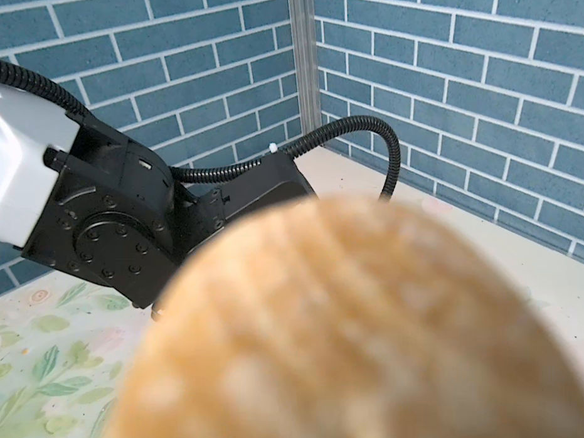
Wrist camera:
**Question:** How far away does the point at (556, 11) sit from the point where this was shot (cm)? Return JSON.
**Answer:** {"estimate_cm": 50.7}

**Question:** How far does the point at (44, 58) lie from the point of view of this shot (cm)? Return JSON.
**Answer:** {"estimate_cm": 63.1}

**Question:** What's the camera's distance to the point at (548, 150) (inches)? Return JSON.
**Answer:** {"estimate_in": 22.3}

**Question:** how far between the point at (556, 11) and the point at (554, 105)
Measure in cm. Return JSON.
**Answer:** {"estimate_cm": 10.3}

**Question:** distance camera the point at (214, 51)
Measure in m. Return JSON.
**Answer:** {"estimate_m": 0.775}

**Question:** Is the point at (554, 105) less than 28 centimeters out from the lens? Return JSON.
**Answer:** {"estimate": false}

